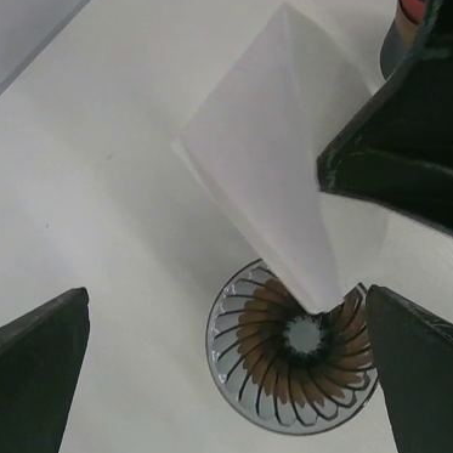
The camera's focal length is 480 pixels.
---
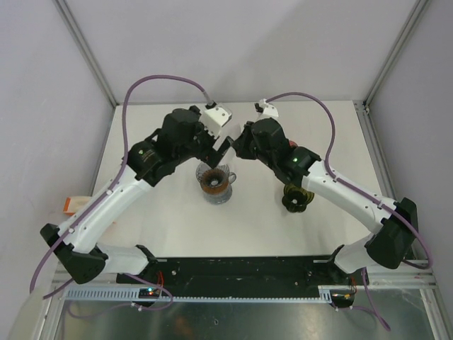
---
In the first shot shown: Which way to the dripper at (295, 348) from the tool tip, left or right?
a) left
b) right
b)
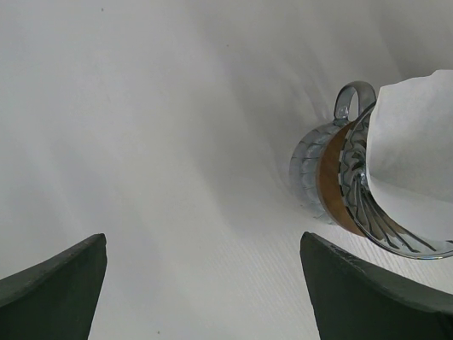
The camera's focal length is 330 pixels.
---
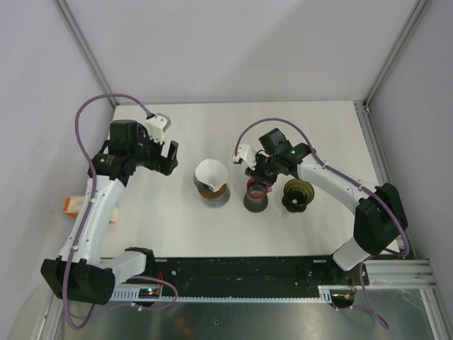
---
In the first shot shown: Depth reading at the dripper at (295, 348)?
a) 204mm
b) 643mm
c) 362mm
c)
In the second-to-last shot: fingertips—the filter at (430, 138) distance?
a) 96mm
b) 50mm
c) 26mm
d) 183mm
d)
